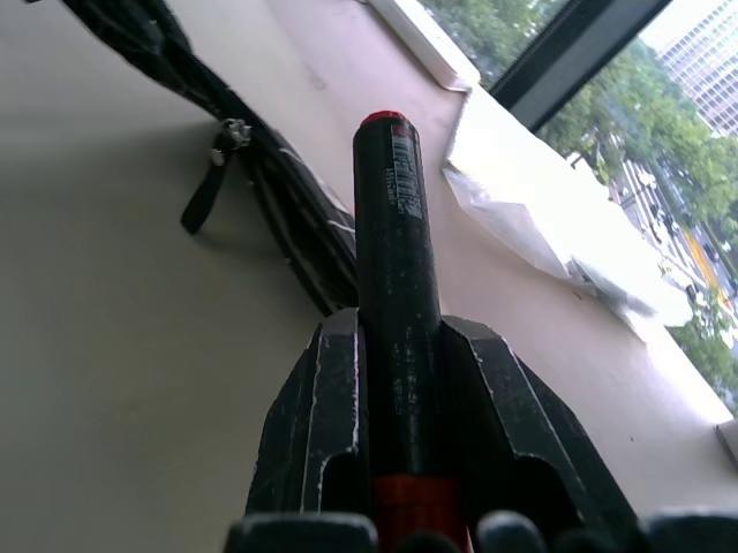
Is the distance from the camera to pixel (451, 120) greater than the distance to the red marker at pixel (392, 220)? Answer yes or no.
yes
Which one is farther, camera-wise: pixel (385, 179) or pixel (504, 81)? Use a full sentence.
In terms of distance to the camera, between pixel (385, 179) and pixel (504, 81) the larger belongs to pixel (504, 81).
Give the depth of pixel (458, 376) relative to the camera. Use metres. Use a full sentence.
The distance from the camera to pixel (458, 376) is 0.079 meters.
